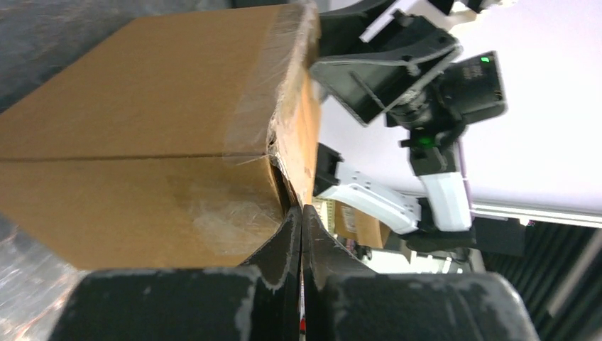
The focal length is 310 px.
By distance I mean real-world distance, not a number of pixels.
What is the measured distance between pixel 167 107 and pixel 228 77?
1.45 inches

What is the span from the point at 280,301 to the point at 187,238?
0.14 metres

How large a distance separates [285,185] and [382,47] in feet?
0.71

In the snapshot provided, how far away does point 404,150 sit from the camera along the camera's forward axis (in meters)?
0.82

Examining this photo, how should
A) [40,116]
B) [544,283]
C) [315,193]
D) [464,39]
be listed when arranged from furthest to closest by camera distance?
[544,283]
[464,39]
[315,193]
[40,116]

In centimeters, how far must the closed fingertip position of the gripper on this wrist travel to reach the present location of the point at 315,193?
37.3

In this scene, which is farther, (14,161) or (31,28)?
(31,28)

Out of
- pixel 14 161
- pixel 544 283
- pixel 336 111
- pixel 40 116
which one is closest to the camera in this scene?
pixel 14 161

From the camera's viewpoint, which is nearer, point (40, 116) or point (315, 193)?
point (40, 116)

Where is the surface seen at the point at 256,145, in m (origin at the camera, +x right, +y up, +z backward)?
(-0.020, 0.010, -0.126)

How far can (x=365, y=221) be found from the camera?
110.8cm

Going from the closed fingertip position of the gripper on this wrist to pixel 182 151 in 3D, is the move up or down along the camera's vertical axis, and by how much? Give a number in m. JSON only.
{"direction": "up", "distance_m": 0.027}

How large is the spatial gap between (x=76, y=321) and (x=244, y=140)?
10.3 centimetres

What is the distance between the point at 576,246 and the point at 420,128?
3.61 meters

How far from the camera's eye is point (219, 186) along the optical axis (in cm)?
13.7

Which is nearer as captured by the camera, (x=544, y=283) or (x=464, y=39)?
(x=464, y=39)

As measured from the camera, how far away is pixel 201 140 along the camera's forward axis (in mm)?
133

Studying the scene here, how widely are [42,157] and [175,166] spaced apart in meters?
0.06

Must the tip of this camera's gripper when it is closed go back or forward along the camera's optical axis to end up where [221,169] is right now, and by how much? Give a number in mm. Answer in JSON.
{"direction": "back", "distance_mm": 19}

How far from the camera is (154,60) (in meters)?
0.20

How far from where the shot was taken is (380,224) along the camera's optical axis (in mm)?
1090

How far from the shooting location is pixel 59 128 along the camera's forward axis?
0.15 m

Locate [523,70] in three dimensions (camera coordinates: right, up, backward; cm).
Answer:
(46.4, 21.5, -64.9)

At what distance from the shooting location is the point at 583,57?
0.62 m

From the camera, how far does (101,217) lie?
164 millimetres

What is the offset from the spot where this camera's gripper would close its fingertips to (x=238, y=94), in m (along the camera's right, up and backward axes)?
(-0.032, 0.058, -0.007)

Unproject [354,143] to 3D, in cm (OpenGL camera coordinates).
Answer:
(13.3, 7.5, -84.1)
